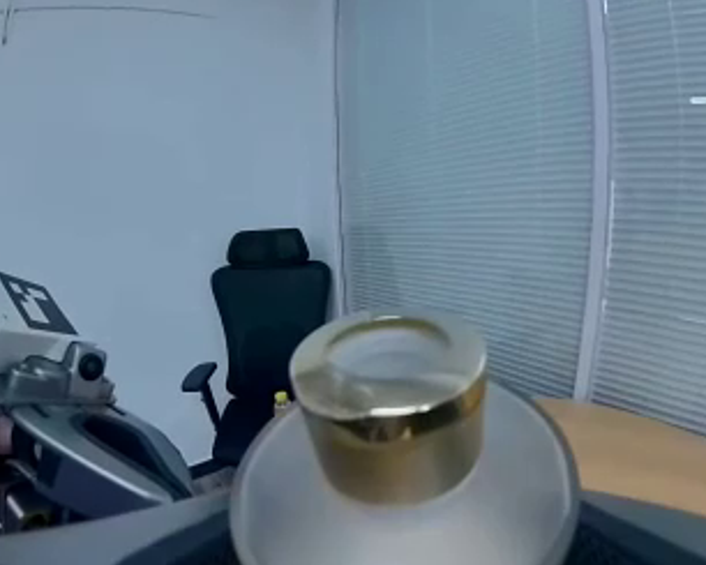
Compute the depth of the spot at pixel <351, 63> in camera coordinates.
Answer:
The camera is 130.4 cm from the spot at pixel <351, 63>.
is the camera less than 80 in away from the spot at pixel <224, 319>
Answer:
Yes.
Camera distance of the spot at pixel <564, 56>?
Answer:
The camera is 66.5 cm from the spot at pixel <564, 56>.
